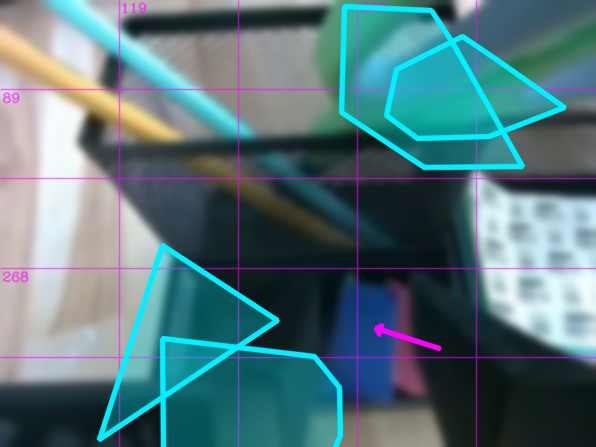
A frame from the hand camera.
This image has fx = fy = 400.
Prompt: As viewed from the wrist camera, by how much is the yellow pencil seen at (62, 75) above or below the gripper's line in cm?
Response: Jog 5.5 cm up.

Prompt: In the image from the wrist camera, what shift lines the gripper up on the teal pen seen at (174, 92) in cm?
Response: 5.6 cm left and 5.0 cm up in the gripper frame.

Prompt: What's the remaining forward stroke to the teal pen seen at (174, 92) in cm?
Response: Still 2.4 cm.

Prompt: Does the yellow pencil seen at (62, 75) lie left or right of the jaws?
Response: Left!

